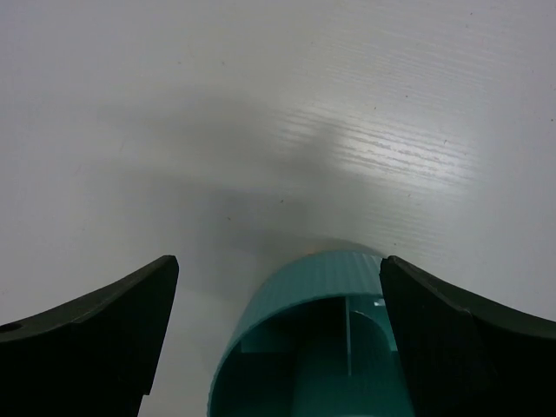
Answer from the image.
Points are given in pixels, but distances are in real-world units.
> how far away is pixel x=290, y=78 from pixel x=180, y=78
77 millimetres
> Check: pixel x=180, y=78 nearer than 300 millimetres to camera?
yes
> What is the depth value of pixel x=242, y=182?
245 millimetres
